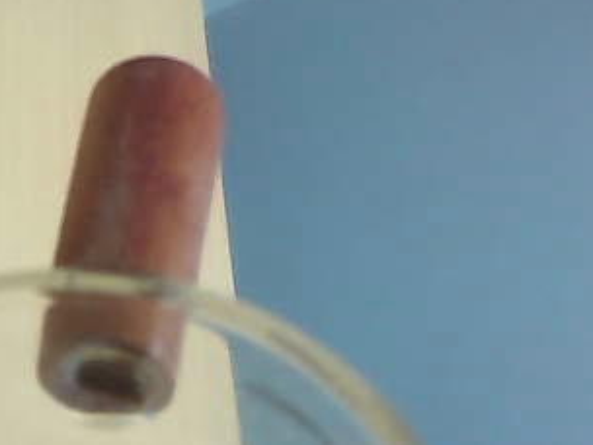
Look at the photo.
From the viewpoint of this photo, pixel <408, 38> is 2.266 m away.
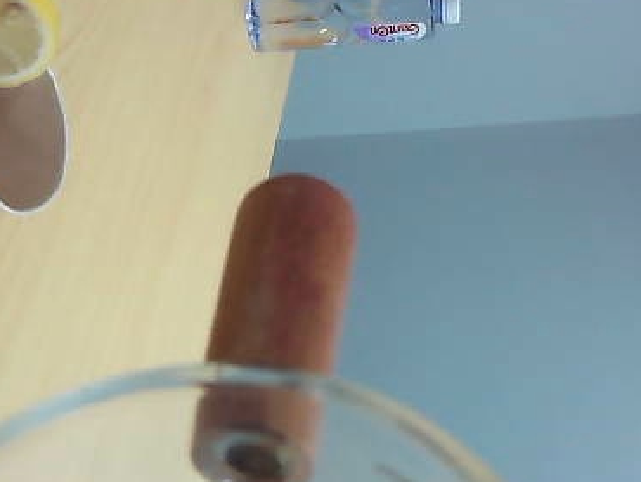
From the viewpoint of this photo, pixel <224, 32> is 0.839 m away.
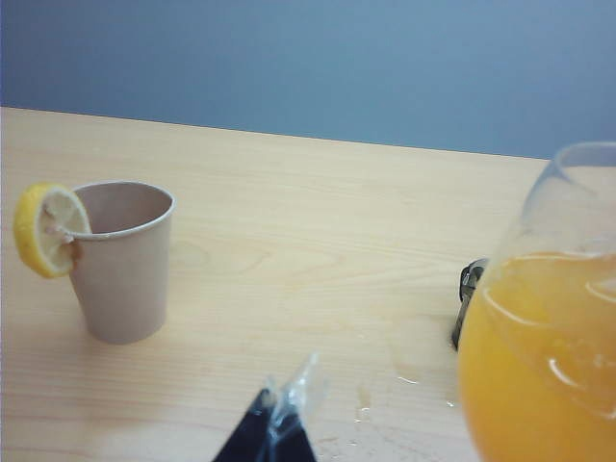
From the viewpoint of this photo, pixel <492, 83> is 0.694 m away.
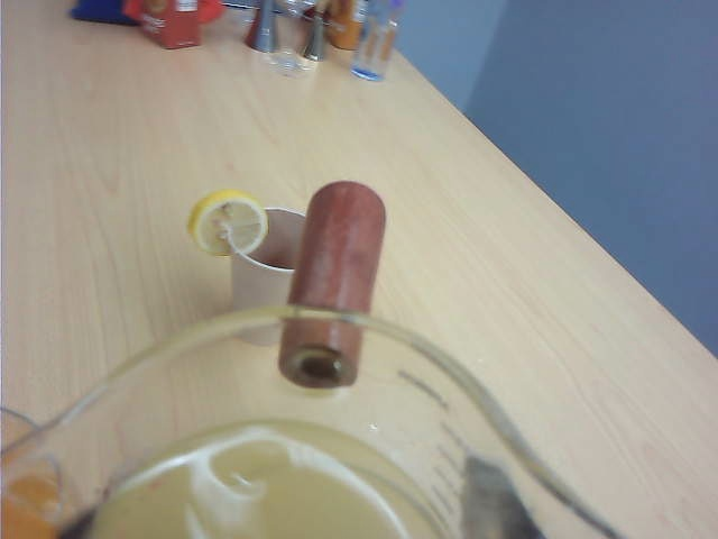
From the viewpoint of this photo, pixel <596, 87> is 1.897 m away.
